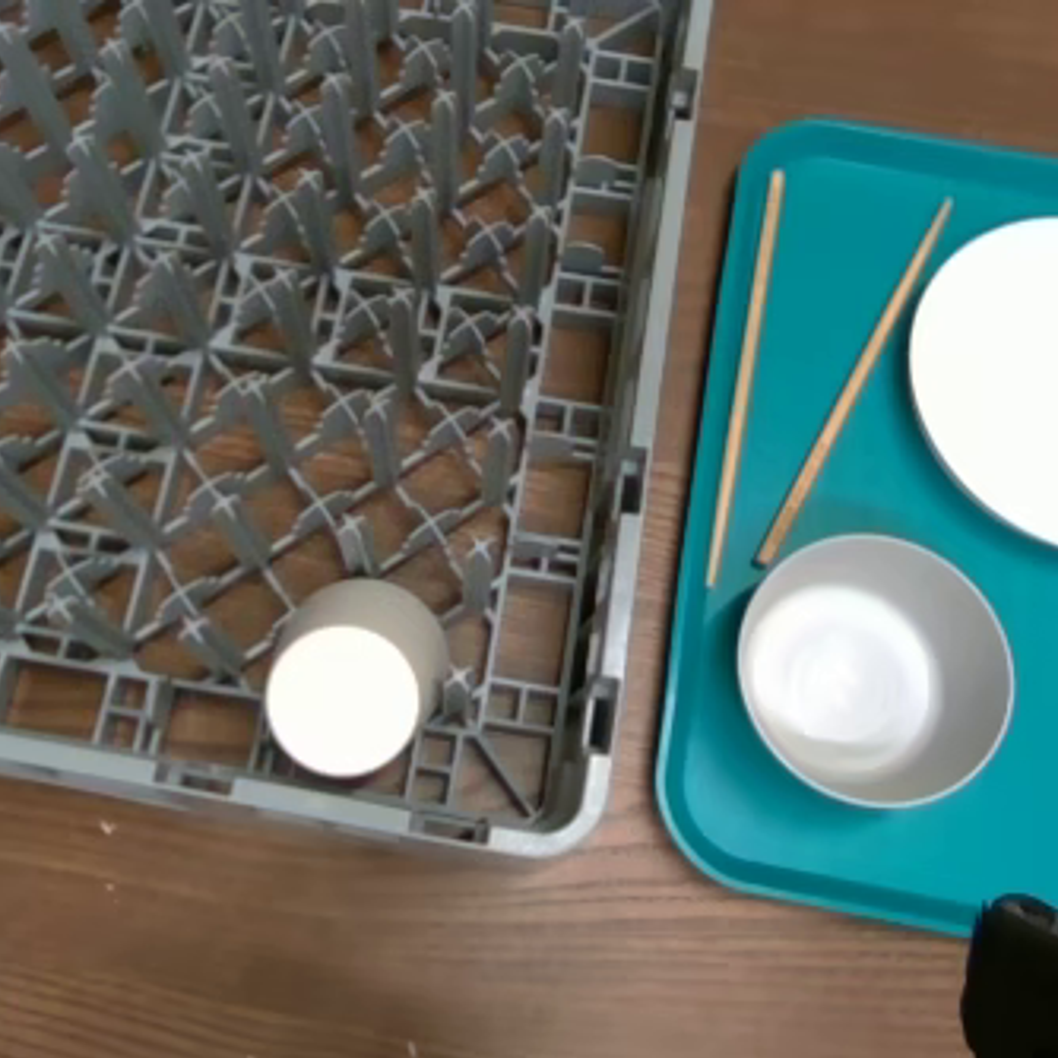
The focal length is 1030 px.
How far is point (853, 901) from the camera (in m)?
0.453
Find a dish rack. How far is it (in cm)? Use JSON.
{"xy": [42, 327], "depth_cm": 51.5}
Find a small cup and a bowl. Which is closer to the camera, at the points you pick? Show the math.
Small cup: pixel (359, 669), depth ≈ 37.4 cm
Bowl: pixel (872, 647), depth ≈ 48.7 cm
Comparison: 37.4 < 48.7
Answer: small cup
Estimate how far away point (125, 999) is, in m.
0.446
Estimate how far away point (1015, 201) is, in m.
0.562
